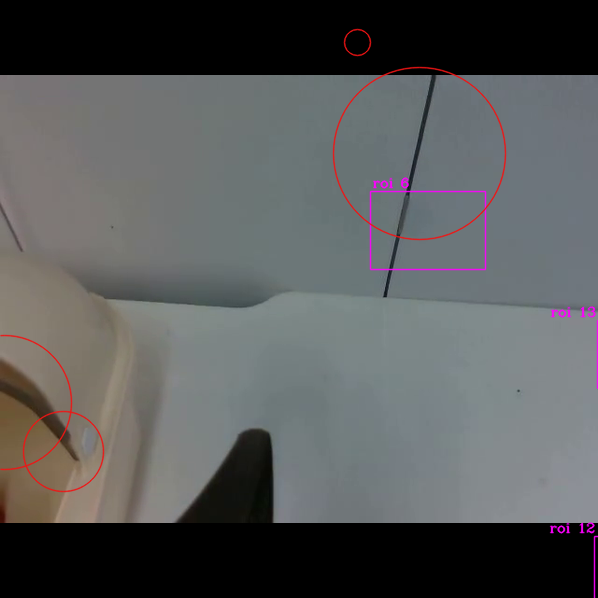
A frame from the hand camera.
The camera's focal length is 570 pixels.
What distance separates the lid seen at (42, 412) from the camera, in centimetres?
I'd estimate 33.4 cm.

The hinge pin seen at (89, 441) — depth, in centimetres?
Close to 36.4 cm.

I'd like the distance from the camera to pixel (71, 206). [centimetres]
I'd say 57.0 cm.

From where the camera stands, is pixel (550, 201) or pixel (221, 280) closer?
It looks like pixel (550, 201) is nearer.

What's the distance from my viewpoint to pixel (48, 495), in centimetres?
Depth: 48.1 cm.

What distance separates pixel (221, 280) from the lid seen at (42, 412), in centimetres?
Around 33.4 cm, point to point.

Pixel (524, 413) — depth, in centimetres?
It's about 55.5 cm away.

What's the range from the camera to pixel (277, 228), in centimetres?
Estimated at 57.3 cm.

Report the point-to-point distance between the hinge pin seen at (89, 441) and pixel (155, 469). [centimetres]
~15.7 cm

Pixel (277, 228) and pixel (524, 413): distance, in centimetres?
That's roughly 30.2 cm.

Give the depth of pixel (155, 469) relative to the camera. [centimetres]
About 51.0 cm.

